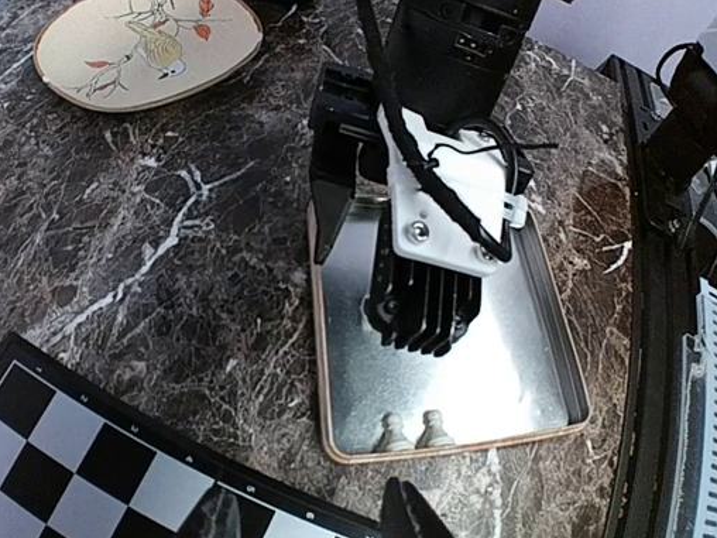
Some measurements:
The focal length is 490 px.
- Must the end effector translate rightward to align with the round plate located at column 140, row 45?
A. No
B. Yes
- A
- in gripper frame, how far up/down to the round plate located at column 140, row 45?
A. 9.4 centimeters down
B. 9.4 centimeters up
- B
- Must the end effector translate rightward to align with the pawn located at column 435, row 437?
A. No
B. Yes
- B
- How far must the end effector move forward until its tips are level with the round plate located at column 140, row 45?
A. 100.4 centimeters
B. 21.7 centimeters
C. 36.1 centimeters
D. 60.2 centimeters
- C
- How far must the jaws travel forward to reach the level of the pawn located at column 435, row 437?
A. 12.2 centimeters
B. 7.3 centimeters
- A
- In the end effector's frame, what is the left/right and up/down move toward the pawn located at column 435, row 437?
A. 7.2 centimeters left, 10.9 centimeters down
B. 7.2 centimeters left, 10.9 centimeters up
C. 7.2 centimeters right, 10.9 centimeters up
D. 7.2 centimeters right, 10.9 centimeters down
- D
